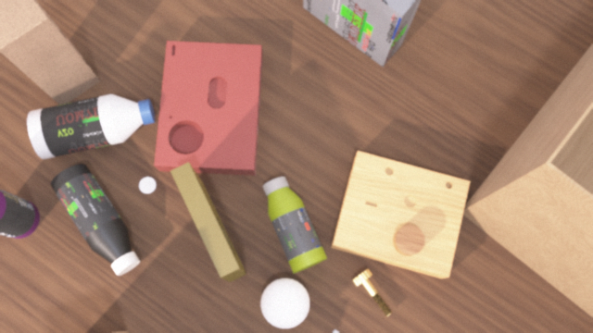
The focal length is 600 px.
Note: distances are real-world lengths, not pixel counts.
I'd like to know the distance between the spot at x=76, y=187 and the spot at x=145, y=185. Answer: 8.4 cm.
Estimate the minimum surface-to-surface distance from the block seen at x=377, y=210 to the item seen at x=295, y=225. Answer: 1.1 cm.
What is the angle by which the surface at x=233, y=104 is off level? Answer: 0°.
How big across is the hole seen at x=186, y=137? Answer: 4.4 cm.
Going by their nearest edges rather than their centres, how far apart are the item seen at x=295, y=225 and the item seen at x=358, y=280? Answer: 4.0 cm.
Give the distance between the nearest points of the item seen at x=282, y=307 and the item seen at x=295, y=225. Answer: 0.8 cm.
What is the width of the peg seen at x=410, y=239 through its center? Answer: 3.4 cm.
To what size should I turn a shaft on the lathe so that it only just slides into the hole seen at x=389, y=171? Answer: 1.0 cm.
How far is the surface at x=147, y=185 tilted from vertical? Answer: 90°.
